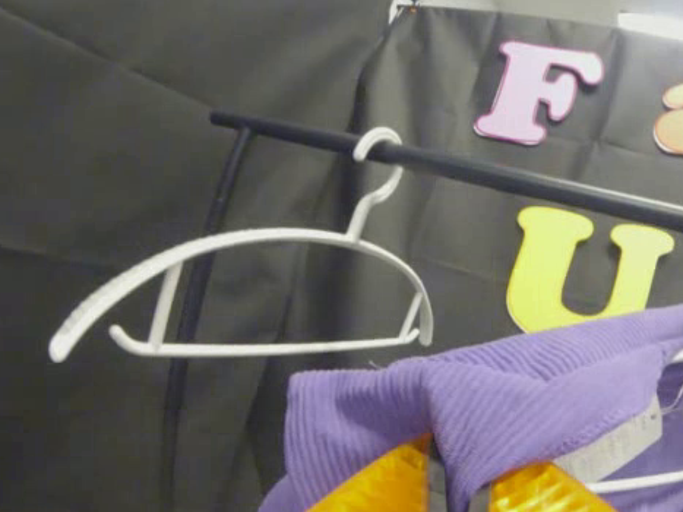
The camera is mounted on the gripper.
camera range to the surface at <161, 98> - 32 inches
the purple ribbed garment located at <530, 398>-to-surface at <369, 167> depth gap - 36 inches
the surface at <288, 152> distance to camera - 41 inches
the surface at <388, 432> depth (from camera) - 5 inches
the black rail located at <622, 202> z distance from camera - 10 inches
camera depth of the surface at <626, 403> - 4 inches
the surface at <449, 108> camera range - 40 inches
